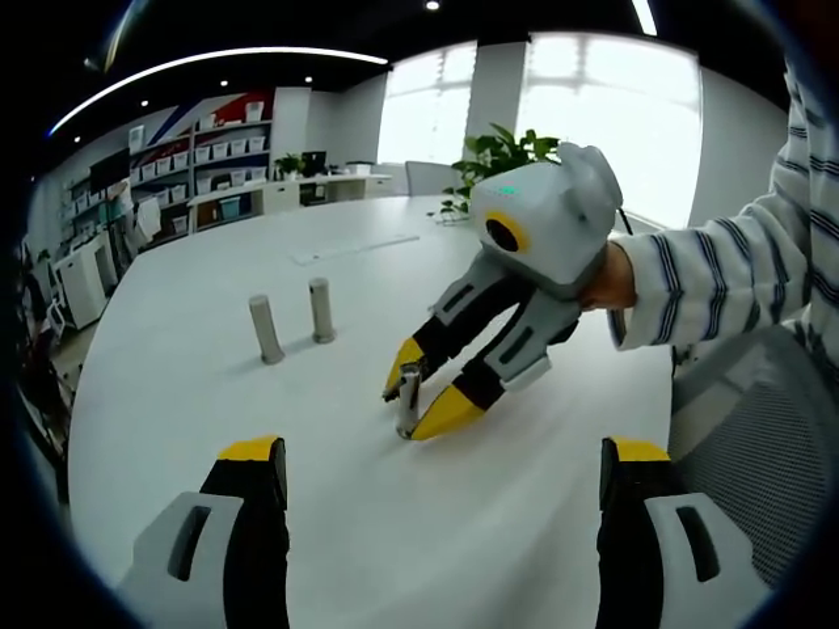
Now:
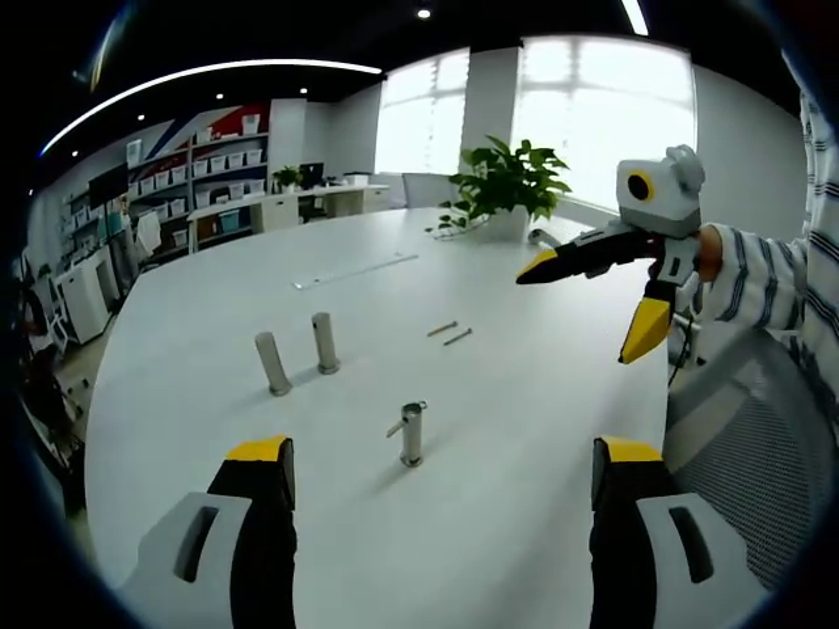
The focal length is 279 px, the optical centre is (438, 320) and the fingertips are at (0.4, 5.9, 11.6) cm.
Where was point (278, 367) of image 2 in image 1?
[272, 336]
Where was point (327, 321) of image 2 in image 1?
[324, 289]
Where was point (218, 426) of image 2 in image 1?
[208, 396]
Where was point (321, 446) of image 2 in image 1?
[312, 414]
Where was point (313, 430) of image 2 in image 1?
[306, 398]
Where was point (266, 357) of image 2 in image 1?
[260, 323]
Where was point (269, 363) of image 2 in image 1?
[263, 331]
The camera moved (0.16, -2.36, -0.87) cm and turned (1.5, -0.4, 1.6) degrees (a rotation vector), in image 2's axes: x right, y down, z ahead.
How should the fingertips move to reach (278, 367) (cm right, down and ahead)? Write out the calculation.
In image 1: (272, 336)
Lens distortion: too large to triangulate
Depth by eye ≈ 23.4 cm
Right of the camera ≈ -15.5 cm
Down from the camera ≈ 4.5 cm
From the fingertips = (right, down, depth) - fingertips = (-15.5, 4.5, 23.4) - (0.4, 5.9, 11.6) = (-15.9, -1.4, 11.8) cm
Would the fingertips close on that exact spot? no
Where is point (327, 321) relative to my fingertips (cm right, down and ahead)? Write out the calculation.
In image 1: (324, 289)
Lens distortion: too large to triangulate
Depth by eye ≈ 25.8 cm
Right of the camera ≈ -11.0 cm
Down from the camera ≈ 0.1 cm
From the fingertips = (right, down, depth) - fingertips = (-11.0, 0.1, 25.8) - (0.4, 5.9, 11.6) = (-11.4, -5.8, 14.2) cm
Would the fingertips close on that exact spot? no
